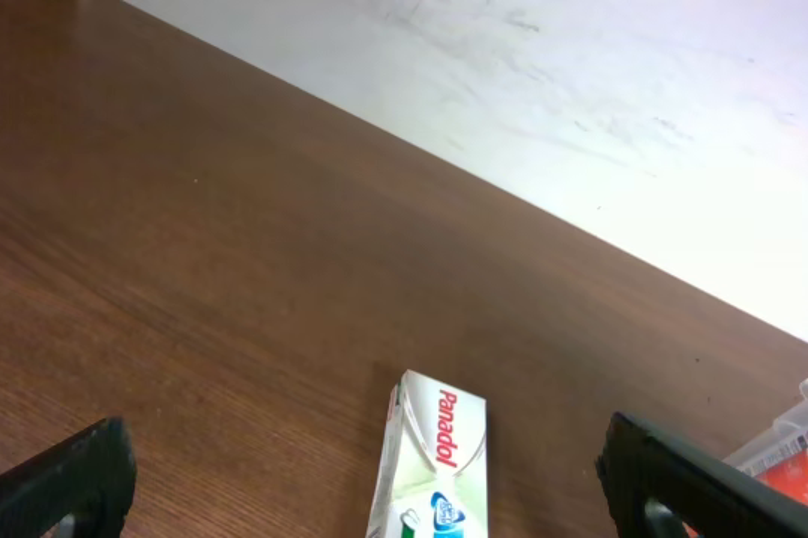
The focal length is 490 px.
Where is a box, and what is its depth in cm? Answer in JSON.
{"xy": [428, 505], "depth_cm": 22.2}
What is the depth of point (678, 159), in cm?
52.6
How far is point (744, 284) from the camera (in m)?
0.575
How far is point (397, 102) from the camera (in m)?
0.587
